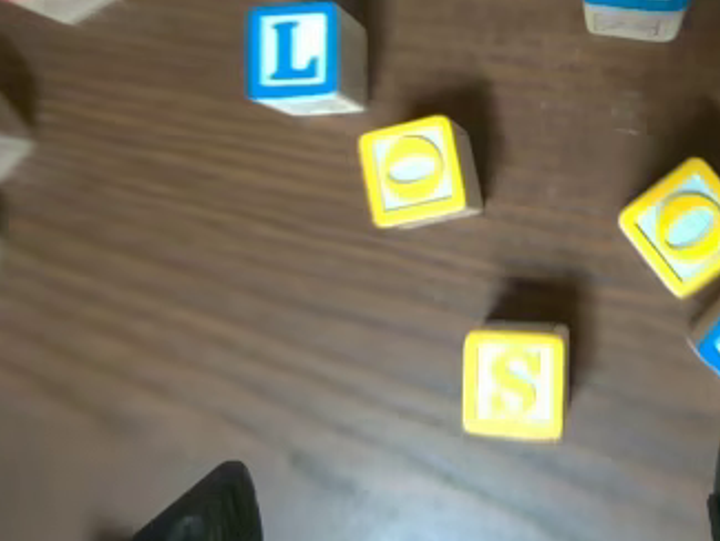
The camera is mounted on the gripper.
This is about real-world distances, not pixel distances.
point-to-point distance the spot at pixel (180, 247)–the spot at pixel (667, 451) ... 18.9 cm.
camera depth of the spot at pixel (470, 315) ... 24.5 cm.
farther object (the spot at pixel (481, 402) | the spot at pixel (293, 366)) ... The spot at pixel (293, 366).
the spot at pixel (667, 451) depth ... 22.4 cm.
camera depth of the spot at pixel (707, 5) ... 21.5 cm.
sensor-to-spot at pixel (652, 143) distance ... 22.3 cm.
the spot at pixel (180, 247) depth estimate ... 28.3 cm.
